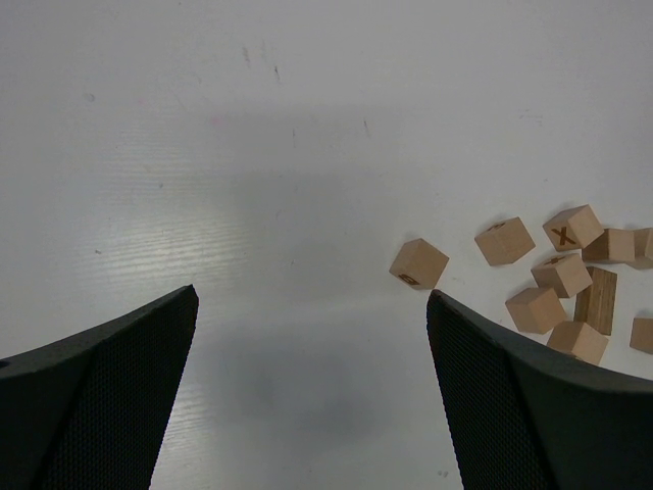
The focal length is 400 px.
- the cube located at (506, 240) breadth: 4.1 centimetres
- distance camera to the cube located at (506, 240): 33.4 centimetres
